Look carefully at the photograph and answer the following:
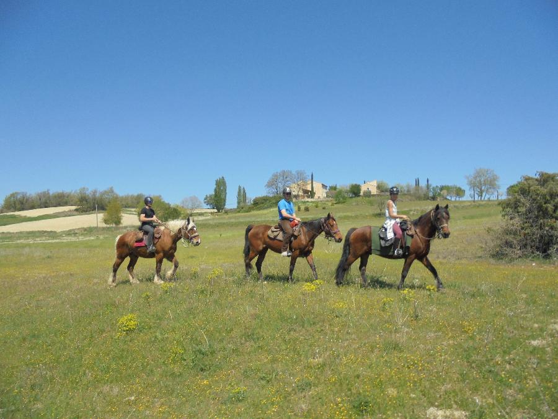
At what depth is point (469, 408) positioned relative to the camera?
550 centimetres

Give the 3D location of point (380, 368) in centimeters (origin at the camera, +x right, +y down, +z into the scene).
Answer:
(186, 292, 666)

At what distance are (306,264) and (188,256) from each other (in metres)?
12.3

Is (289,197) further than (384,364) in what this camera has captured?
Yes

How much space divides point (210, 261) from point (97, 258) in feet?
35.5

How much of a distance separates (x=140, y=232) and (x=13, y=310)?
196 inches

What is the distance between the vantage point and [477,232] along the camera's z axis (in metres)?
28.7

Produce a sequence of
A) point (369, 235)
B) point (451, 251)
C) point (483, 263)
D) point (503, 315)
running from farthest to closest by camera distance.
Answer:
point (451, 251), point (483, 263), point (369, 235), point (503, 315)

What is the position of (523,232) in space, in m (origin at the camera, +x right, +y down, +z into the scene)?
(13.67, 1.28, 20.25)

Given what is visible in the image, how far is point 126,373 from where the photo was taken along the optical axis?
8117mm

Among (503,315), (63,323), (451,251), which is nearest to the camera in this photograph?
(503,315)

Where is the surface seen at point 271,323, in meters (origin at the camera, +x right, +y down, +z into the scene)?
(-0.18, 2.83, 8.98)

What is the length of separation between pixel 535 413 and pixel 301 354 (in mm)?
4037

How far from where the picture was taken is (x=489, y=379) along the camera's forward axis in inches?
237

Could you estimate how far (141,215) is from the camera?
14609 mm

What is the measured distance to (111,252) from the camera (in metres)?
32.6

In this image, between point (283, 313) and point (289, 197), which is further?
point (289, 197)

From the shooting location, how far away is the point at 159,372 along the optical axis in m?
7.97

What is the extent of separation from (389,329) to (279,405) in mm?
3081

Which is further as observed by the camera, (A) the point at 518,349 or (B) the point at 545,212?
(B) the point at 545,212

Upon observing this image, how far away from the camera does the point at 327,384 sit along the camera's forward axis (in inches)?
257

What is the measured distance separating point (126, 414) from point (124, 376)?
139 cm

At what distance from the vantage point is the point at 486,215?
4816cm
